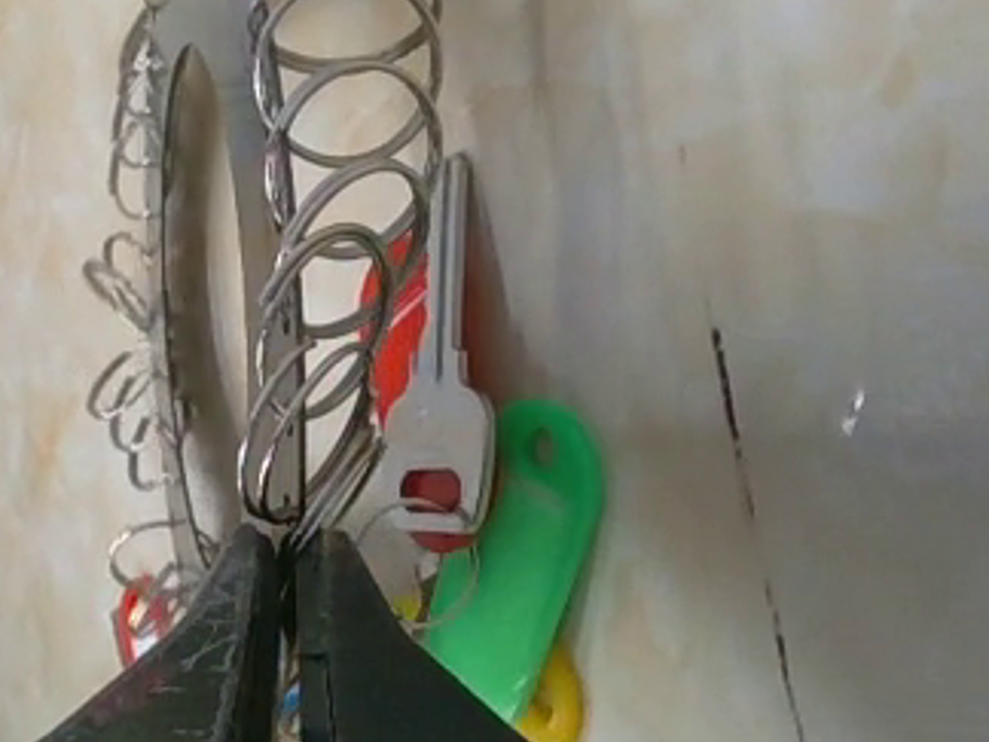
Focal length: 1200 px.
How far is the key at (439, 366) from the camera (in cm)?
16.5
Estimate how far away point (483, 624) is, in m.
0.164
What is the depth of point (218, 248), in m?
0.236
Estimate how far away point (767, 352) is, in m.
0.127
